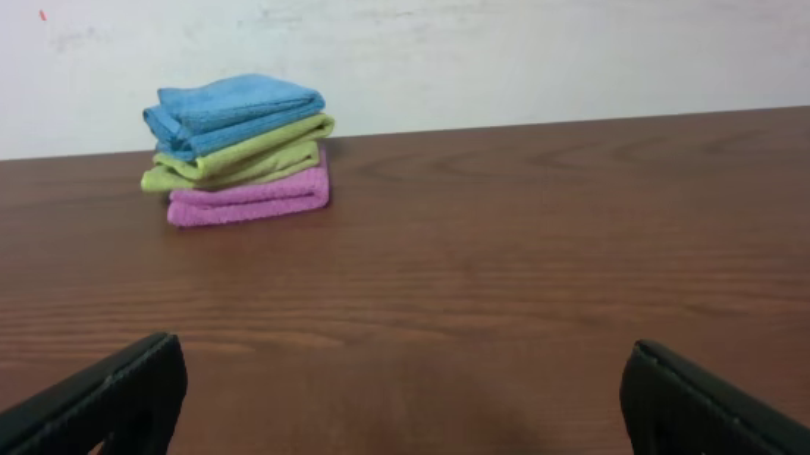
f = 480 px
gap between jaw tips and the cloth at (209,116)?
It measures 15.3 in.
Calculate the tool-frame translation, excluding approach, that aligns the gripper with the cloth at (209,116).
Go 6.8 in to the left and 2.2 in down.
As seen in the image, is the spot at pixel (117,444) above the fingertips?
No.
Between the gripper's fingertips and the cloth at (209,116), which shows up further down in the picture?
In the picture, the gripper's fingertips appear further down.
